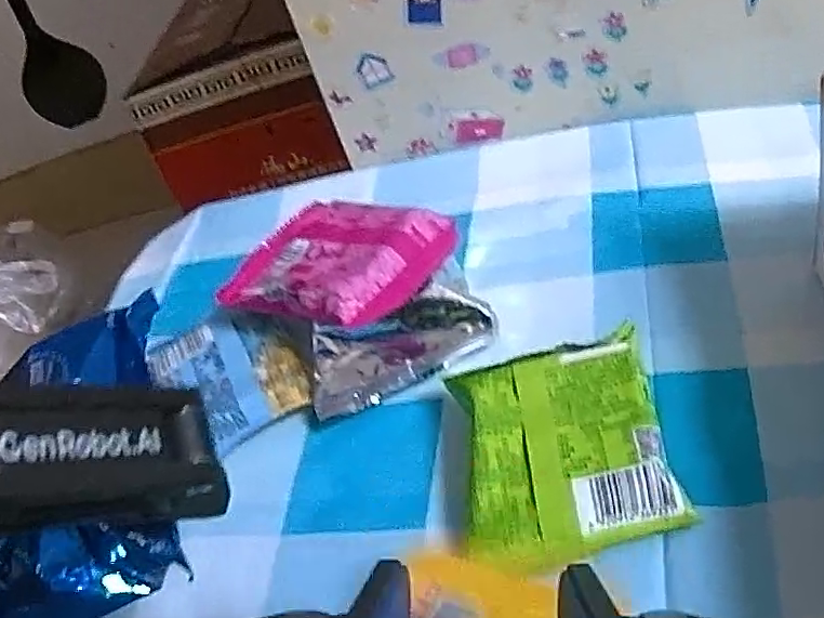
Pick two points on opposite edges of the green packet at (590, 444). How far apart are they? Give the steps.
Actual size ≈ 6.1 cm
Edges: (469, 482), (658, 423)
Size in pixels = √((658 - 469)² + (482 - 423)²) = 198 px
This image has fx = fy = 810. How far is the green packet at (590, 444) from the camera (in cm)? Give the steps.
Distance = focal length × actual size / size in pixels = 810 × 6.1 / 198 = 25.0 cm
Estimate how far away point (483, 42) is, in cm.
36.0
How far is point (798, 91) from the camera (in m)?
0.364
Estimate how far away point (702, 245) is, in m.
0.316
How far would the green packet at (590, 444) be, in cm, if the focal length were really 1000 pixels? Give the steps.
Distance = focal length × actual size / size in pixels = 1000 × 6.1 / 198 = 30.8 cm
